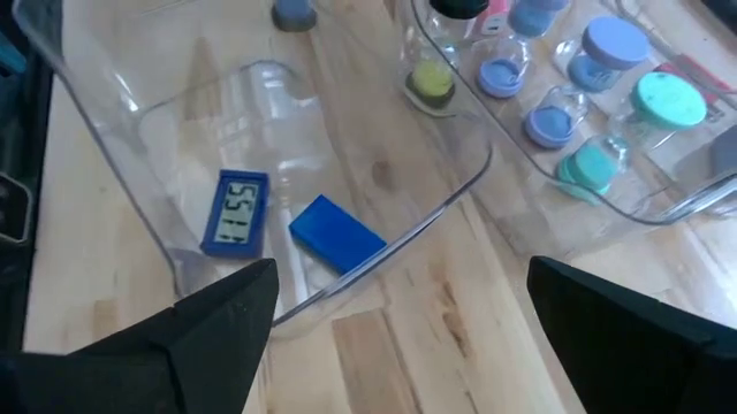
Is advancing the gripper 30cm enough to take its fingertips past the small blue clock at (234, 234)? Answer yes or no.

yes

Would a 23cm advance of the gripper push its fingertips past the spot where they're even with the blue block at (331, 234)? Answer yes or no.

yes

Right or left? Which way must the small blue clock at (234, 234) be moved for it to appear horizontally centred in the photo?

right

Would the blue block at (331, 234) need to travel left to come in line with the gripper, which stays still? Answer yes or no.

no

